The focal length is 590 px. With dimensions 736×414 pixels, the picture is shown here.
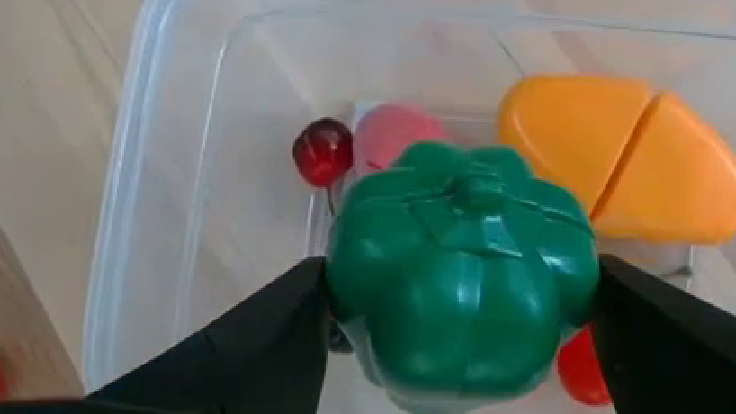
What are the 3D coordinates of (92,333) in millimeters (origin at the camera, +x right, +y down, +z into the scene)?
(-62, 29, 139)

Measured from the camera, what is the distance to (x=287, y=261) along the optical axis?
0.22 metres

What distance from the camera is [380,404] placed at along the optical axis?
0.21 m

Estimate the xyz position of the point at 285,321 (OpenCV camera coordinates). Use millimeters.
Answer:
(-11, 15, 80)

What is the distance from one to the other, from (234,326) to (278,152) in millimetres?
150

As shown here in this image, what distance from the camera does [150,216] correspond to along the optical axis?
0.14 meters

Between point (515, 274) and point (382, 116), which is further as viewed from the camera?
point (382, 116)

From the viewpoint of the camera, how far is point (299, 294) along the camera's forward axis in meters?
0.09

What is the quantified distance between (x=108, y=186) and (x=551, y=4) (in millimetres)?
154

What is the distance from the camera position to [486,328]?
87mm

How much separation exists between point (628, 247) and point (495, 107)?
6.5cm

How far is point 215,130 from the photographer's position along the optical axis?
0.756 ft

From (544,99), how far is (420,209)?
0.09 m

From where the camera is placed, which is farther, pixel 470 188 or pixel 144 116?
pixel 144 116

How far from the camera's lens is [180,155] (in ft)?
0.50

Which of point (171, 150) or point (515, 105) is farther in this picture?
point (515, 105)

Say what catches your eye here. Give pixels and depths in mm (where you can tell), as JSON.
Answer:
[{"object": "clear tupperware", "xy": [508, 2]}, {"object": "dark red berry", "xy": [323, 150], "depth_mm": 198}]

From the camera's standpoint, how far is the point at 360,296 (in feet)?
0.31
